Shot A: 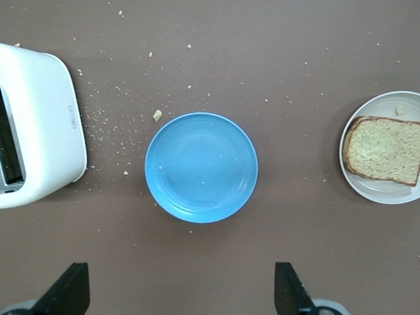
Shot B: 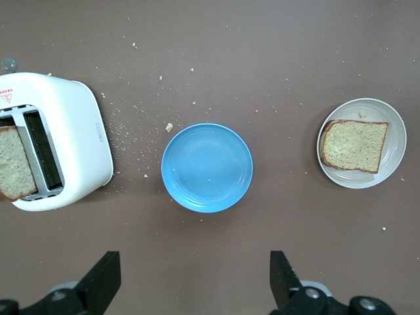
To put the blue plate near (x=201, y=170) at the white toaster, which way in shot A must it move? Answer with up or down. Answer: Up.
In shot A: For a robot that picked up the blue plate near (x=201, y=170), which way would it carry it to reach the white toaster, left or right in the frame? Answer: Left.
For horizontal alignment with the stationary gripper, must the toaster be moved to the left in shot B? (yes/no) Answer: No.
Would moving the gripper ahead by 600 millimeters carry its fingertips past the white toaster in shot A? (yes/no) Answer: Yes.
